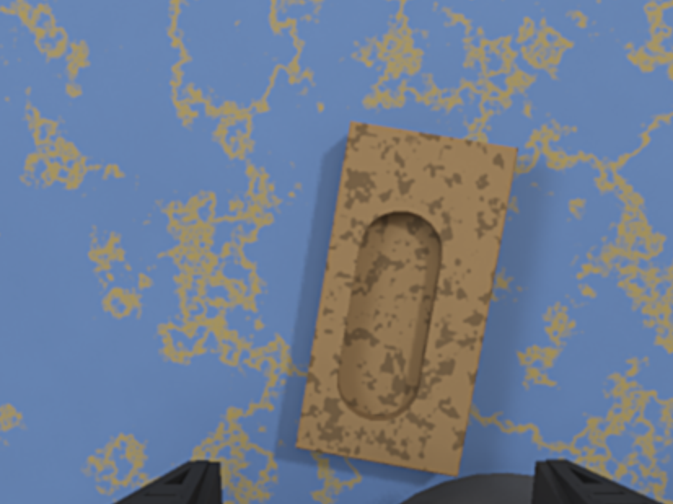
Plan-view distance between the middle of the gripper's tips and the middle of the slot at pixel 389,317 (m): 0.03 m
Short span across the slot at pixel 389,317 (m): 0.02 m
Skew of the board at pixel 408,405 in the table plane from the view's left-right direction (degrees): 80°
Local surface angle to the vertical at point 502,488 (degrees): 0°
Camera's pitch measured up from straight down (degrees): 2°
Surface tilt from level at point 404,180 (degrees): 0°
